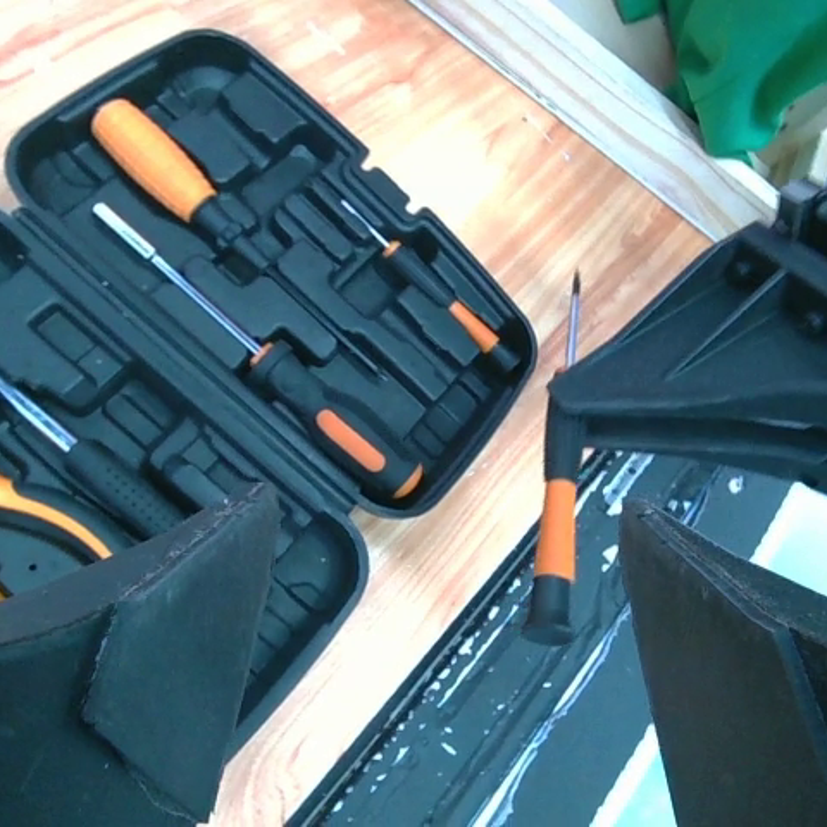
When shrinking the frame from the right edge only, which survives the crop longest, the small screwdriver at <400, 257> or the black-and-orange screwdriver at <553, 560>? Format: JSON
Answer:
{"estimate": "the small screwdriver"}
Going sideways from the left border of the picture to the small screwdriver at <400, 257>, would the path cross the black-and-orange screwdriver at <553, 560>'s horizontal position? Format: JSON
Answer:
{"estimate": "no"}
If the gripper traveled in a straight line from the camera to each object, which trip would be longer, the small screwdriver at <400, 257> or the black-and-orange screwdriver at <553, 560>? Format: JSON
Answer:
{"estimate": "the small screwdriver"}
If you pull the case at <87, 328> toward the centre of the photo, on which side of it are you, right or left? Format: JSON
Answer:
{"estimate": "right"}
